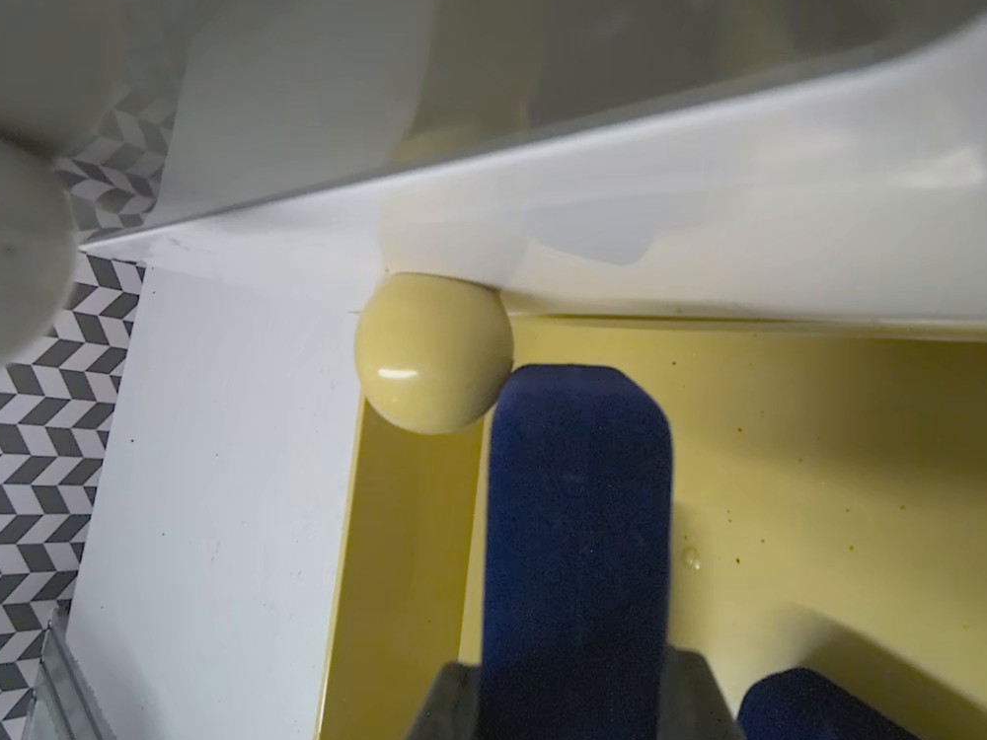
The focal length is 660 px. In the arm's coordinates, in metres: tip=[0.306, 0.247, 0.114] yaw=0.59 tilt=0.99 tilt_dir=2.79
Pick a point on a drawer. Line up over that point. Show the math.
Drawer: at (866, 465)
Spot straight below the gripper: (795, 612)
Offset right in the picture ≈ 0.021 m
Offset up in the picture ≈ 0.033 m
Picture right, in the arm's axes = (cos(yaw), sin(yaw)) = (cos(0.59), sin(0.59)) = (0.831, 0.556)
Picture up, in the arm's axes = (-sin(yaw), cos(yaw)) = (-0.556, 0.831)
Move = offset right · picture right + offset up · picture up = 0.021 · (0.831, 0.556) + 0.033 · (-0.556, 0.831) = (-0.001, 0.039) m
Target = tip + move = (0.306, 0.247) + (-0.001, 0.039) = (0.305, 0.286) m
Length of the move = √((-0.001)² + 0.039²) = 0.039 m
Lined up before the move (within 0.02 m)? 0.039 ≥ 0.02, so no
